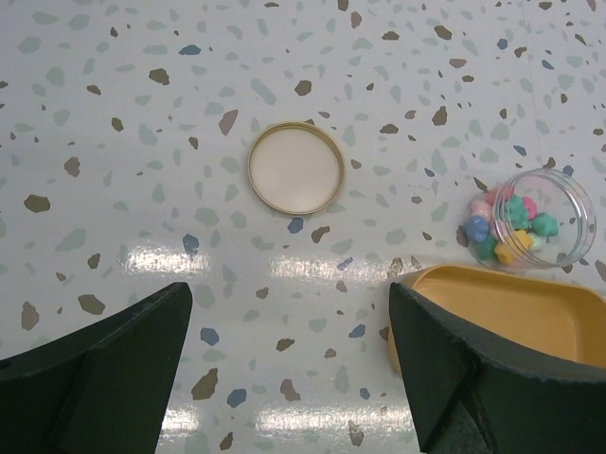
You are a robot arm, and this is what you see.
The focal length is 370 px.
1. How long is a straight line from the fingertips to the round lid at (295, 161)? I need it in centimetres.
Around 20.2 centimetres.
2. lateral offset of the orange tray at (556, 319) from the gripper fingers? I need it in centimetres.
Right 23.9 centimetres.
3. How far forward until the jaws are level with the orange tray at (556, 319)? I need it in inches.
Around 3.3 inches.
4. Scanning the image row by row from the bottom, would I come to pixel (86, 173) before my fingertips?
No.
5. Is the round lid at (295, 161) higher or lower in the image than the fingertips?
Higher.
